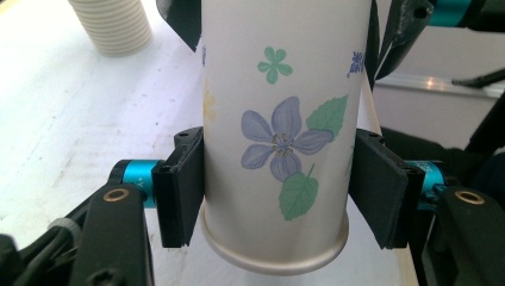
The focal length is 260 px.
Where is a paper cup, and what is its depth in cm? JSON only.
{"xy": [285, 45], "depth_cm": 6.7}
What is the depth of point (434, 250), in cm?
6.6
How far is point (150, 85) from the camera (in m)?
0.279
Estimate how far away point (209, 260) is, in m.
0.172
